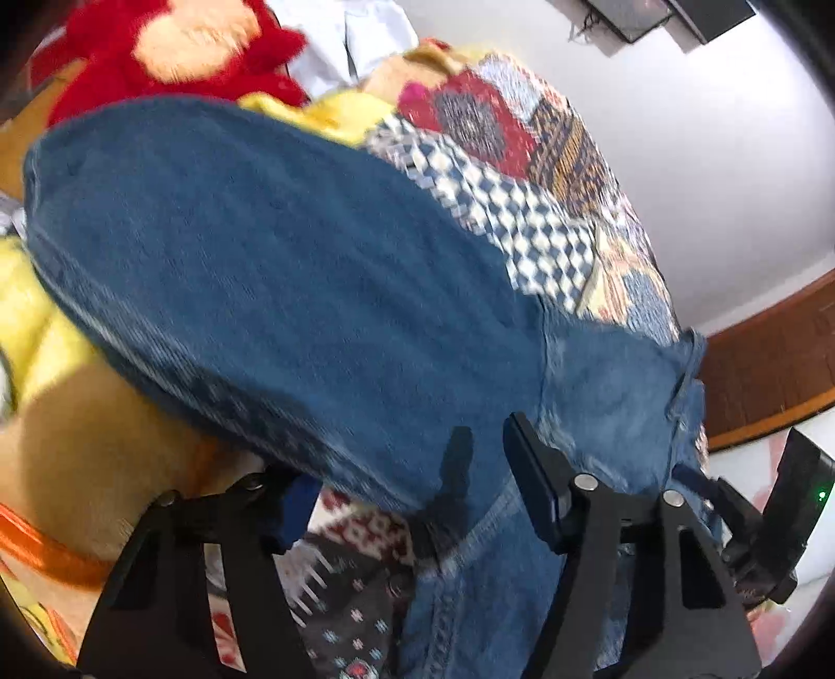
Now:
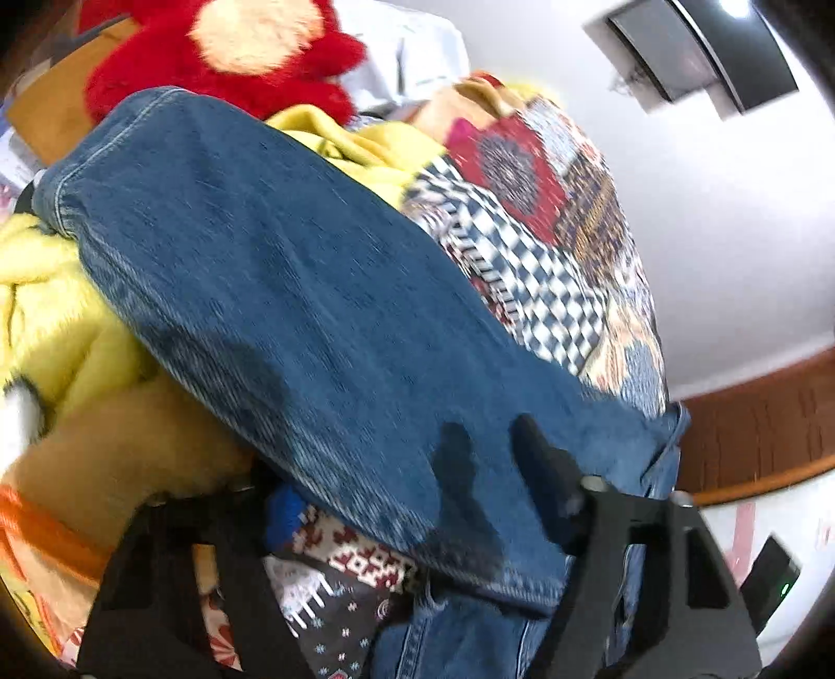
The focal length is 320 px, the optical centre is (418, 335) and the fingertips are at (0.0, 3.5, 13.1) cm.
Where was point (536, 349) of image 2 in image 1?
[524, 285]
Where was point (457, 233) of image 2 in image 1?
[412, 173]
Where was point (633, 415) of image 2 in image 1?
[645, 343]
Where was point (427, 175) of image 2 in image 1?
[376, 130]
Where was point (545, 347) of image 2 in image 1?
[534, 282]
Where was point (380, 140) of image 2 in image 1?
[327, 109]
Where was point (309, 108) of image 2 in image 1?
[257, 97]
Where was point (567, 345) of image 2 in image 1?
[558, 278]
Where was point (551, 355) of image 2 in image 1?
[542, 289]
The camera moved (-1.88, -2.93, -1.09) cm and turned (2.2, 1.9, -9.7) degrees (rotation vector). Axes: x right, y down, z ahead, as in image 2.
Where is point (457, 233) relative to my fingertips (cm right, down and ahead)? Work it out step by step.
Same point in image 1: (412, 173)
Lens distortion: too large to triangulate
Estimated depth ≈ 20.4 cm
Right of the camera ≈ 2.6 cm
Down from the camera ≈ -6.7 cm
From the fingertips = (right, down, depth) - fingertips = (2.6, -6.7, 20.4) - (0.0, 3.5, 13.1) = (2.6, -10.2, 7.3) cm
Would the fingertips close on that exact spot? no
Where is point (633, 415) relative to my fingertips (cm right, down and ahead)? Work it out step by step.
Same point in image 1: (645, 343)
Lens distortion: too large to triangulate
Estimated depth ≈ 26.8 cm
Right of the camera ≈ 22.1 cm
Down from the camera ≈ 8.2 cm
From the fingertips = (right, down, depth) - fingertips = (22.1, 8.2, 26.8) - (0.0, 3.5, 13.1) = (22.1, 4.7, 13.7) cm
Would the fingertips close on that exact spot? no
